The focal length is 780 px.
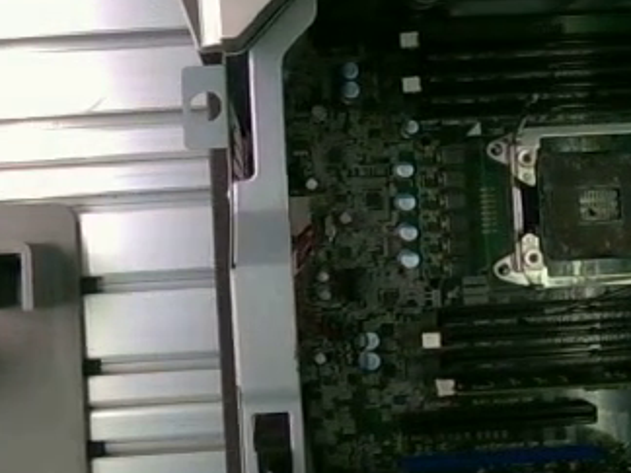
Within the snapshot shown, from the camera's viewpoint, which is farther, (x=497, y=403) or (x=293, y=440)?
(x=497, y=403)

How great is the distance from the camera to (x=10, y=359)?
365 mm

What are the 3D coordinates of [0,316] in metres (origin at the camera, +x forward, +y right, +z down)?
(0.365, -0.151, 0.038)

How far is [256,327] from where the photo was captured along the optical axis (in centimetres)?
20.7

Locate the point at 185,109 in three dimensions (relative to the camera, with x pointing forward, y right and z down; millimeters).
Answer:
(221, -37, -36)

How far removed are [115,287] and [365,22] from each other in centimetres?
17.2

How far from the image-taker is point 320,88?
1.180ft

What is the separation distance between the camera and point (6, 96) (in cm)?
37.1

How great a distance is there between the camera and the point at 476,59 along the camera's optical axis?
0.362m

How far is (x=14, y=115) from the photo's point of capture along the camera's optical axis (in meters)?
0.371

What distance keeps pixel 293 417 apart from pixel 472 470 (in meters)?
0.163

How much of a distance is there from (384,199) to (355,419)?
102mm

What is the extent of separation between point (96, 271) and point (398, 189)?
0.492 feet

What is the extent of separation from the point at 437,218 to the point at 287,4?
0.162 m

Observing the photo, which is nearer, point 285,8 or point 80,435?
point 285,8

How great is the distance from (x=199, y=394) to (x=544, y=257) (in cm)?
17.5

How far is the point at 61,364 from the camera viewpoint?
36.6 cm

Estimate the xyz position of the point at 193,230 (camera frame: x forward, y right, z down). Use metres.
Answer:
(0.375, -0.059, -0.003)

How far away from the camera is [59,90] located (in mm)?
373

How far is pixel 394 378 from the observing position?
35.9 cm
